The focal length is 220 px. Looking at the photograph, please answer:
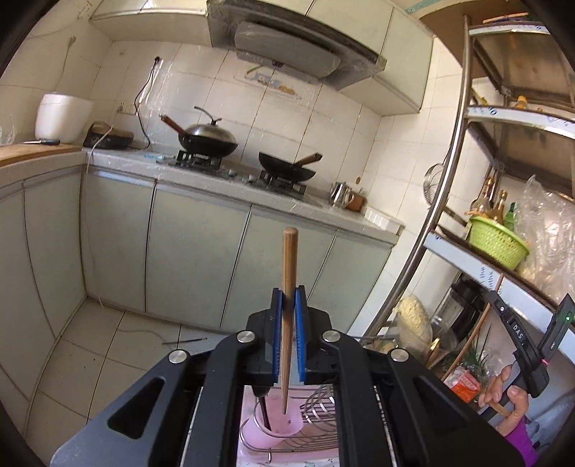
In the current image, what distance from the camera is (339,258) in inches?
40.45

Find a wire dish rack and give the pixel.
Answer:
(316, 413)

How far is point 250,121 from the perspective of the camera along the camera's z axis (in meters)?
1.199

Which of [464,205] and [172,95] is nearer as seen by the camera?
[464,205]

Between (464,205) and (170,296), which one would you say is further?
(170,296)

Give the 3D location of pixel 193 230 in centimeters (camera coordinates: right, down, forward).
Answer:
(-36.7, -2.7, 81.1)

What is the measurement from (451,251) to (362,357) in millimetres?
506

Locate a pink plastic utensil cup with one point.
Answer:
(283, 424)

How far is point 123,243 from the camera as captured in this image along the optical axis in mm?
744

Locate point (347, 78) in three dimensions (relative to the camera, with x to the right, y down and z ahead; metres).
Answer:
(0.354, -0.941, 1.038)

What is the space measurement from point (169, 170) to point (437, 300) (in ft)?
3.904

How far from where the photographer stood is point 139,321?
0.883m

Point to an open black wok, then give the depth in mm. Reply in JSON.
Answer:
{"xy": [288, 169], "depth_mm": 1000}

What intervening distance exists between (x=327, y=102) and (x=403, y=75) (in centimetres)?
54.7

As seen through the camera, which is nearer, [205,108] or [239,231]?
[239,231]

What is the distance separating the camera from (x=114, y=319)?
0.804 m

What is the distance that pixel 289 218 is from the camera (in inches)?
35.18

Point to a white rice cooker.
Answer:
(63,117)

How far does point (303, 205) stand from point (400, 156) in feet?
2.516

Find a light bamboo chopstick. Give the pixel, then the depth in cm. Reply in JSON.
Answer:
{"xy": [288, 287], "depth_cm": 11.6}

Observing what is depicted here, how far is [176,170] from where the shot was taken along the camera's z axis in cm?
70.5

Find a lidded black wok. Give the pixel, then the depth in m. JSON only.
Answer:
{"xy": [208, 138], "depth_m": 0.877}

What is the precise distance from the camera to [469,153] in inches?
27.41
